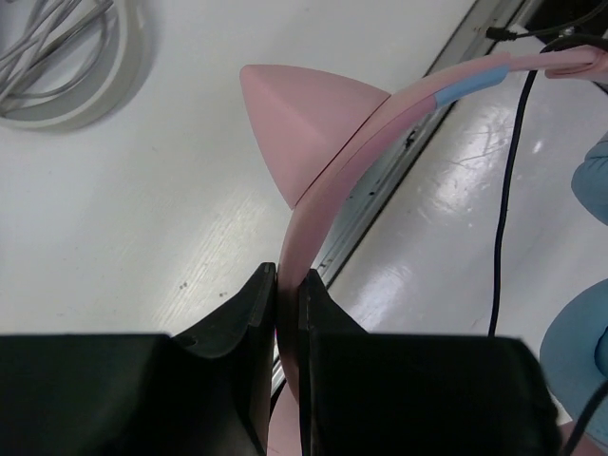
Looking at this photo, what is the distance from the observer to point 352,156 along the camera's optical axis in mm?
110

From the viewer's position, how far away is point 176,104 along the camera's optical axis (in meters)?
0.378

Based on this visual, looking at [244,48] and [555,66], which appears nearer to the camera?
[555,66]

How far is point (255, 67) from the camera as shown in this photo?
12.5 centimetres

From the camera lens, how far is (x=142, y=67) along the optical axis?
0.376 metres

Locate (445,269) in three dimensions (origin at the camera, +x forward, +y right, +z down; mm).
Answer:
(386, 146, 39)

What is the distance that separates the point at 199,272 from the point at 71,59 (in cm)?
25.1

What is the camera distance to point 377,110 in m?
0.114

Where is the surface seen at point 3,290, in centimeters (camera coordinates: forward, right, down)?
(38.3, -31.2, 6.1)

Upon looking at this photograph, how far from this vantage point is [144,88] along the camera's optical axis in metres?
0.377

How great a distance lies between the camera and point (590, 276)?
1.275 feet

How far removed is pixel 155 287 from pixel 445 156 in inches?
12.90

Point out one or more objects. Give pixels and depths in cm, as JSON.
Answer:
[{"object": "headband", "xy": [332, 190], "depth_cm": 11.3}]

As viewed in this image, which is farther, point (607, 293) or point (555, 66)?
point (607, 293)

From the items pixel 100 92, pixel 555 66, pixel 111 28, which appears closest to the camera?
pixel 555 66

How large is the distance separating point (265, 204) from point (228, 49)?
0.530ft

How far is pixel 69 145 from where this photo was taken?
1.239 ft

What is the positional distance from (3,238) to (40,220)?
4.3cm
